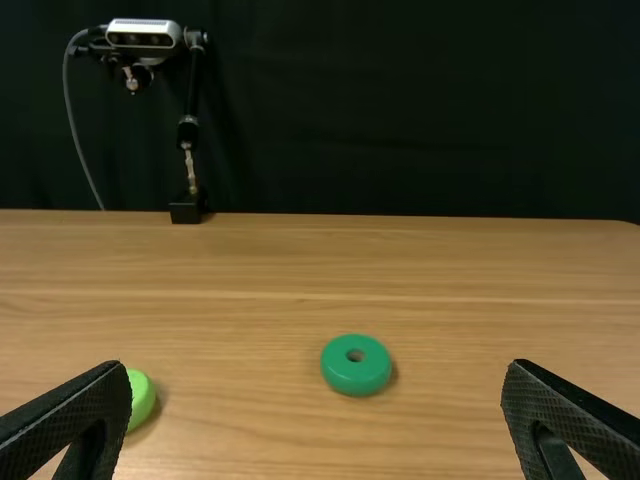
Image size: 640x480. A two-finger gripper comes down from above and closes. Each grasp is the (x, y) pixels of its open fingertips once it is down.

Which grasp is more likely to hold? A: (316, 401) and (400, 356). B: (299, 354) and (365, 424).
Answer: A

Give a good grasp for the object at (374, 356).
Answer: [[307, 366], [402, 376]]

